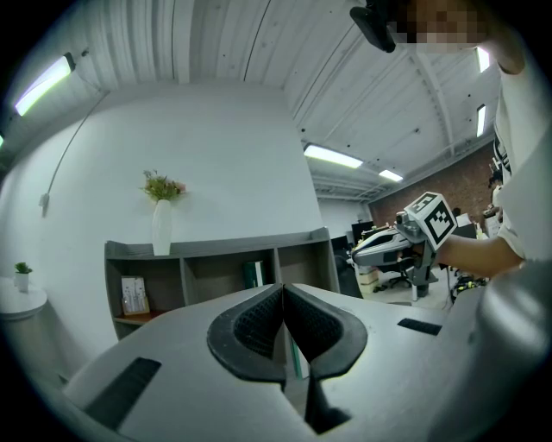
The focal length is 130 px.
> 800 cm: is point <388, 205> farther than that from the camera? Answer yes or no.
No.
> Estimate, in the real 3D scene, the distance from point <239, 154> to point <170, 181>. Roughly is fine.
38 cm.
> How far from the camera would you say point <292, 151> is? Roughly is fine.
80 cm.
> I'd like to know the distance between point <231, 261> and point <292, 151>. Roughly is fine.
75 cm.
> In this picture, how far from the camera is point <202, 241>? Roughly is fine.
48 cm.
